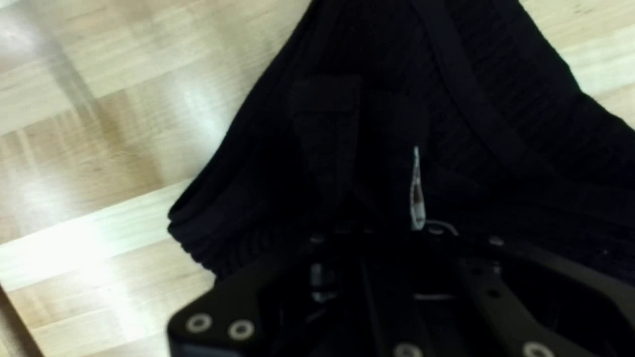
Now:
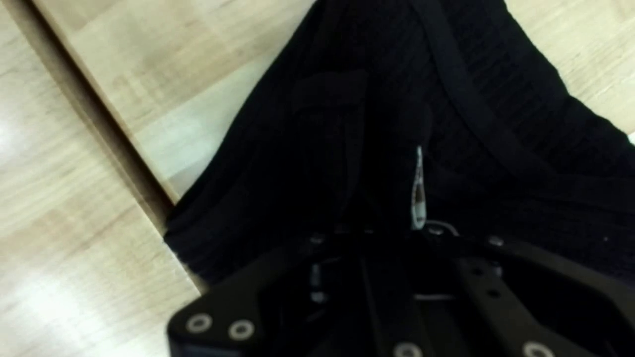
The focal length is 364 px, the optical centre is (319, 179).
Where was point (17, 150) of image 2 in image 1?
out of view
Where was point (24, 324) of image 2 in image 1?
out of view
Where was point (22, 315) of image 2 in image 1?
out of view
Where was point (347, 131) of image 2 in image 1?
moved
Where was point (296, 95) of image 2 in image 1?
moved
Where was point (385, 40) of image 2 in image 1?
moved
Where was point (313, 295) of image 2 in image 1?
moved
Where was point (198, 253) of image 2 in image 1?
moved
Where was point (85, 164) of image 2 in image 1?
out of view
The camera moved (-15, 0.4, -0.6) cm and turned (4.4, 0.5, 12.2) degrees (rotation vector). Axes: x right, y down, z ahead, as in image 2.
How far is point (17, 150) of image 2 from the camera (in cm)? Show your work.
Same point in image 1: out of view, so can't triangulate
Depth by eye ≈ 17.7 cm
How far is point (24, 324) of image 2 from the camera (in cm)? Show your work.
Same point in image 1: out of view, so can't triangulate
Depth by eye ≈ 19.2 cm
